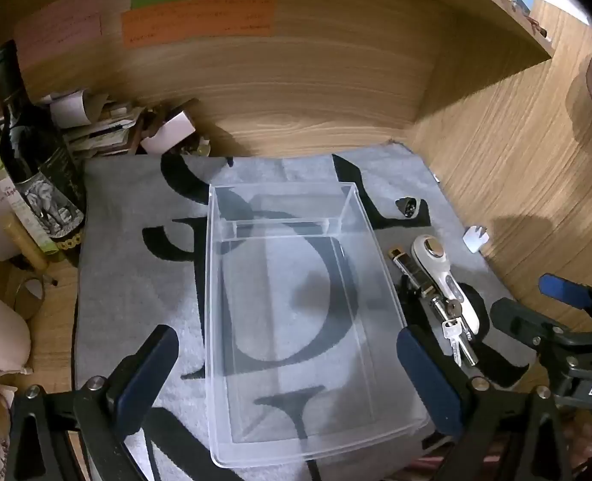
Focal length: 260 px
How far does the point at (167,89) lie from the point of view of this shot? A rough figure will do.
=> I'd say 307 millimetres.
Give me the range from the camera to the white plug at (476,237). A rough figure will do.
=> About 356 millimetres.
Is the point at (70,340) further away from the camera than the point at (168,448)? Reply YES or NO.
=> YES
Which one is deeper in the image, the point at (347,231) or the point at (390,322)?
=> The farther one is the point at (347,231).
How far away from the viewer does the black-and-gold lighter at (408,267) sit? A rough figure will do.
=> 316 millimetres from the camera.
